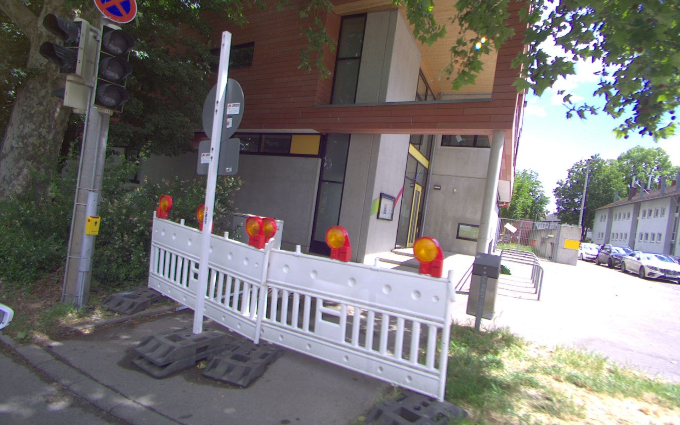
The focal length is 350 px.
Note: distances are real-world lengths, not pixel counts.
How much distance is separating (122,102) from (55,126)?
3961mm

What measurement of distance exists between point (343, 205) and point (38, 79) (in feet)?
23.4

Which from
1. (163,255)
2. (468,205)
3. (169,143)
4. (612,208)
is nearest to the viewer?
(163,255)

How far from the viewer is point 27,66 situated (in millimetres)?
6209

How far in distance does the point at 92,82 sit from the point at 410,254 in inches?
390

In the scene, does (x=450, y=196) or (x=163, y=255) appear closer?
(x=163, y=255)

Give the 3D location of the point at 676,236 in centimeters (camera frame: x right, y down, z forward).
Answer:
(3513, 148, 3669)

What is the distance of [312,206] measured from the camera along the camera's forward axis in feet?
35.3

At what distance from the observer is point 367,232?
33.1ft

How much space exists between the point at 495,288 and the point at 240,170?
11.9 feet

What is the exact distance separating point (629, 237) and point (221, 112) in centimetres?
5844

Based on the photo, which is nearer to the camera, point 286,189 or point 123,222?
point 123,222

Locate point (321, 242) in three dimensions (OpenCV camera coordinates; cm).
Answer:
(-63, 60, 1070)

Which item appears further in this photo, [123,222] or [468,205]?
[468,205]

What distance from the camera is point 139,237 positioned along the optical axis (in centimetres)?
493

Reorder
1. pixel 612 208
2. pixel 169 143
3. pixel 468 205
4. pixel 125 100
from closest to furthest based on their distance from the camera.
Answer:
pixel 125 100 < pixel 169 143 < pixel 468 205 < pixel 612 208

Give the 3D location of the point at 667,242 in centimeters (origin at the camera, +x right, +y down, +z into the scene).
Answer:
(3494, 207, 3750)

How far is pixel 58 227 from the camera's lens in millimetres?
5071

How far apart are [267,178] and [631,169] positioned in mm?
77569

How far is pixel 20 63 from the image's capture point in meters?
6.38

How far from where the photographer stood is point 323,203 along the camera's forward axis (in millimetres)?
10925

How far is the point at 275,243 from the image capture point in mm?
3461

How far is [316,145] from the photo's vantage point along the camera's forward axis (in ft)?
35.6
